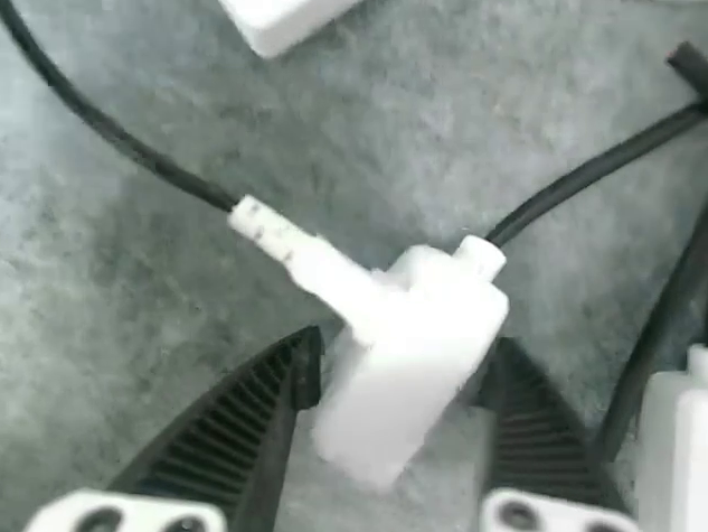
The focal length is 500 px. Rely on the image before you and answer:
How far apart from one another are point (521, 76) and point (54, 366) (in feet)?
0.463

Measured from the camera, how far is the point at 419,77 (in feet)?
0.398

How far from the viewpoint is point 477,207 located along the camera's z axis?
0.405 feet

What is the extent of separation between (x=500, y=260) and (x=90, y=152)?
0.342ft

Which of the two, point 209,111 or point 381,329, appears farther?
point 209,111

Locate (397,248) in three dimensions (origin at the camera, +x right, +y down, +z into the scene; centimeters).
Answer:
(1.1, -0.4, 12.6)

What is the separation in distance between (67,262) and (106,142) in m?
0.033

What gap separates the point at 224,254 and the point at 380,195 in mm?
43

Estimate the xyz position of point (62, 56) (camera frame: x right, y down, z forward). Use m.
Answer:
(-0.073, -0.053, 0.128)

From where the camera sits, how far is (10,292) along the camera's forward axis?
13.6 centimetres

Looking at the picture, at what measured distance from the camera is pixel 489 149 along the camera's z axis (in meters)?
0.122

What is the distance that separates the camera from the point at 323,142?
12.5cm

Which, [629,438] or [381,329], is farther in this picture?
[629,438]

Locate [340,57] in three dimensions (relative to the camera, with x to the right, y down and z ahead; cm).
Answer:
(-0.3, -5.0, 12.2)

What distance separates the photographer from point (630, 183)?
4.72 inches

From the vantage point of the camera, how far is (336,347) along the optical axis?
0.124 m

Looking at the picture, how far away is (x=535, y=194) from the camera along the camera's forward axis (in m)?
0.122

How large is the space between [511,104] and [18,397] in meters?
0.150

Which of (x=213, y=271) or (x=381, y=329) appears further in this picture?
(x=213, y=271)

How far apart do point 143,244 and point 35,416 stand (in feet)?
0.189

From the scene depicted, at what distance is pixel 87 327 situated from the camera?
13.5 cm
